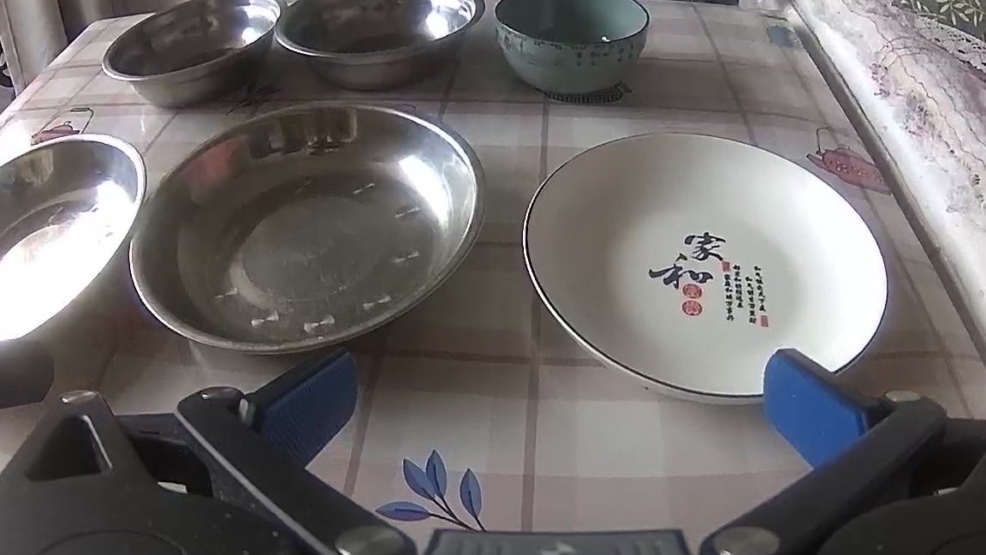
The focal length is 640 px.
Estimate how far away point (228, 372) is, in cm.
26.6
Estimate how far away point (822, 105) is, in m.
0.48
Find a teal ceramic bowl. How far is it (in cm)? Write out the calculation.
Pixel: (555, 48)
Endpoints: (499, 41), (644, 41)
Apparent size = 644 - 499 = 145 px
Actual size ~ 10.0 cm
Distance from the camera = focal length * actual size / apparent size = 640 * 10.0 / 145 = 44.1 cm
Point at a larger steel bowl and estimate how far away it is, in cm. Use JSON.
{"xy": [308, 226], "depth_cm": 34.4}
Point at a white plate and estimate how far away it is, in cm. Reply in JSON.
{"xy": [684, 257], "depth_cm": 32.8}
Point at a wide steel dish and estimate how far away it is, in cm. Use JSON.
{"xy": [23, 245], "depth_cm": 31.7}
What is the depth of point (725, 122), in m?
0.45
